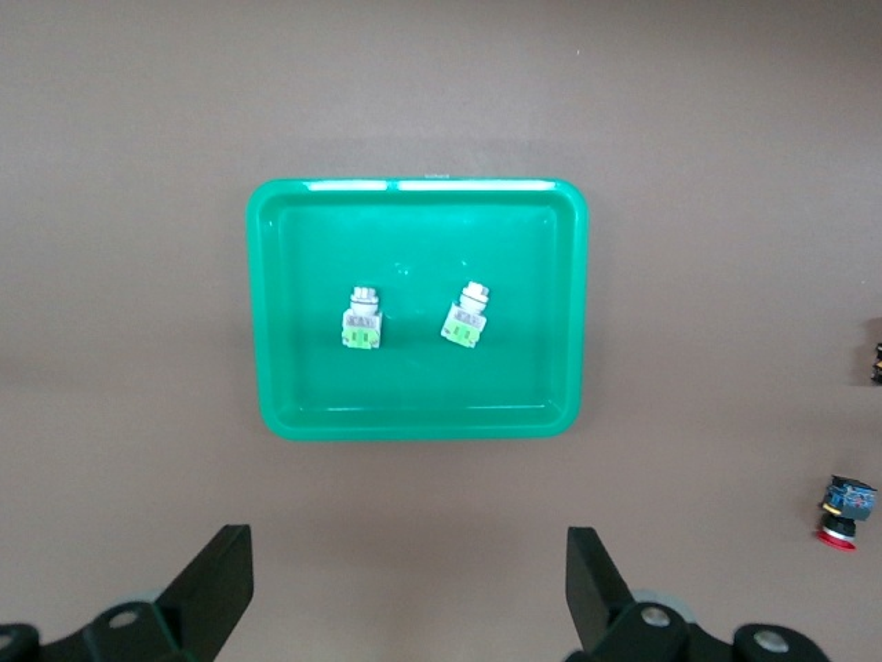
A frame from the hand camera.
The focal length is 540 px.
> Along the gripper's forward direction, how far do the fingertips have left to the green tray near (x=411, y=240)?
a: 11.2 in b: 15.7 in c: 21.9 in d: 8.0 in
b: 15.7 in
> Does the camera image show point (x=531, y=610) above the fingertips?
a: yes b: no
b: no
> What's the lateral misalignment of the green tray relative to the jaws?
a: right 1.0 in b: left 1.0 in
b: left 1.0 in
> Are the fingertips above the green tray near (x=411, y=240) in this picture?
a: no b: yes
a: no
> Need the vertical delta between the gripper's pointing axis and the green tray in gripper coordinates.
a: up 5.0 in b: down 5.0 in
a: up 5.0 in
